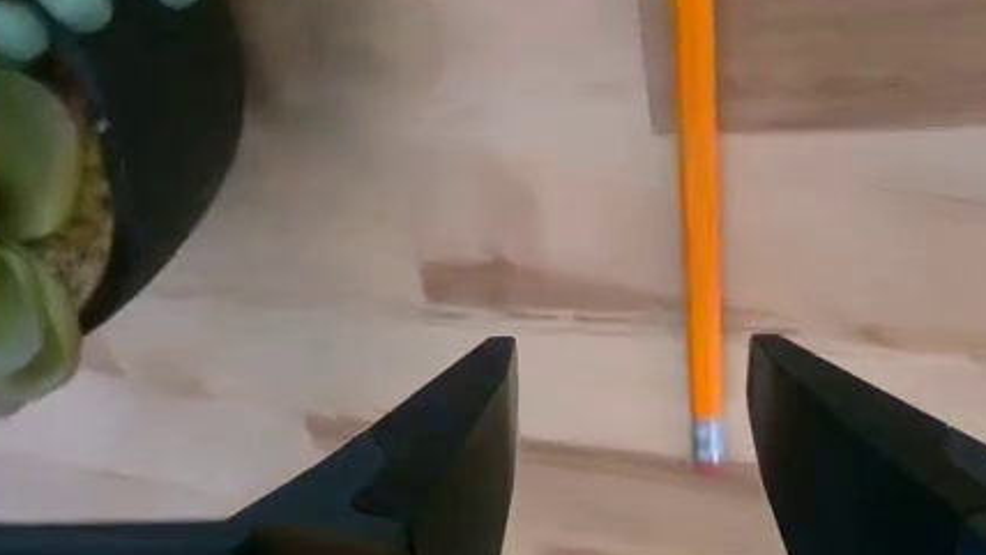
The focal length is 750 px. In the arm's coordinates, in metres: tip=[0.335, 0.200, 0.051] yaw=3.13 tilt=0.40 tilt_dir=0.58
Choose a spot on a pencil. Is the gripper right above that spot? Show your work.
Pencil: pixel (694, 125)
Where the gripper would land: (711, 196)
Gap right in the picture ≈ -0.004 m
Gap up in the picture ≈ 0.014 m
Picture right, in the arm's axes = (cos(yaw), sin(yaw)) = (cos(3.13), sin(3.13)) = (-1.000, 0.012)
Picture up, in the arm's axes = (-sin(yaw), cos(yaw)) = (-0.012, -1.000)
Move = gap right × picture right + gap up × picture up = -0.004 × (-1.000, 0.012) + 0.014 × (-0.012, -1.000) = (0.004, -0.014) m
Target = tip + move = (0.335, 0.200) + (0.004, -0.014) = (0.339, 0.186) m
Distance to move = √(0.004² + (-0.014)²) = 0.015 m
Lined up (within 0.02 m)? 0.015 < 0.02, so yes
